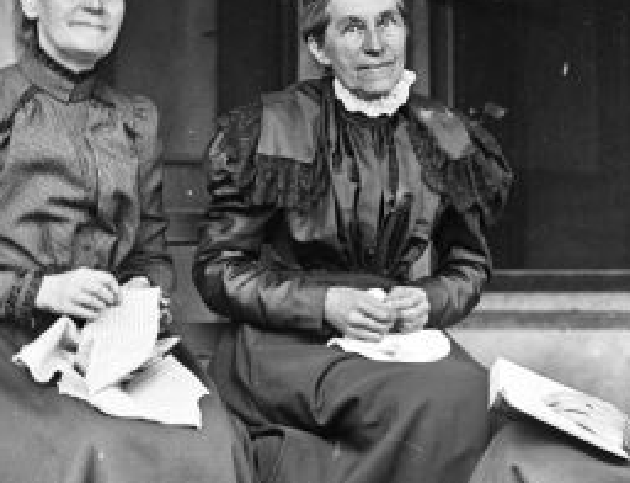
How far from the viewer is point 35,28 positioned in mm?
3487

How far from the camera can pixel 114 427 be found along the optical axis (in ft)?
9.89

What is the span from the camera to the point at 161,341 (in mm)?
3355

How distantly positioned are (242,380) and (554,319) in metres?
1.49

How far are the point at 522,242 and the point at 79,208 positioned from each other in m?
1.88

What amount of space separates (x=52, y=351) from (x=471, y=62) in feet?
7.35

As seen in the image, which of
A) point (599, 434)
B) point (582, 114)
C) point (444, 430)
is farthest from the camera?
point (582, 114)

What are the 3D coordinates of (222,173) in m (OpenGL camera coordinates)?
(-0.21, 0.16, -3.64)

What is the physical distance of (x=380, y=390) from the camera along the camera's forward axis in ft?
10.8

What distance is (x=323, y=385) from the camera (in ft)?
11.1

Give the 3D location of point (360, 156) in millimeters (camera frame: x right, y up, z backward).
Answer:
(110, 203, -3687)

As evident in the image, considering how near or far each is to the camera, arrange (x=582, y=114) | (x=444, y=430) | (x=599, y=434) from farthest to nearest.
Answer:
1. (x=582, y=114)
2. (x=444, y=430)
3. (x=599, y=434)

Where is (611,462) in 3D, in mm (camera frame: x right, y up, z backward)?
(539, -401, -2740)

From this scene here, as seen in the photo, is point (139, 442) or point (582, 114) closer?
point (139, 442)

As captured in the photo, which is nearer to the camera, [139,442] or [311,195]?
[139,442]

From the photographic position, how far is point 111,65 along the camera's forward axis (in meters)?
4.90

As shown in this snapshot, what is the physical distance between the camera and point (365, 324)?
11.4 feet

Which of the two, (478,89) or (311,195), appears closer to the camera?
(311,195)

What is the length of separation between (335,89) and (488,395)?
0.90 metres

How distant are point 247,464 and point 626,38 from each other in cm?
219

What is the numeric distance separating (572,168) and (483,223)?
0.98 m

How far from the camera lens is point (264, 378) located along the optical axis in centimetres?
350

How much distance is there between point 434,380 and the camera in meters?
3.29
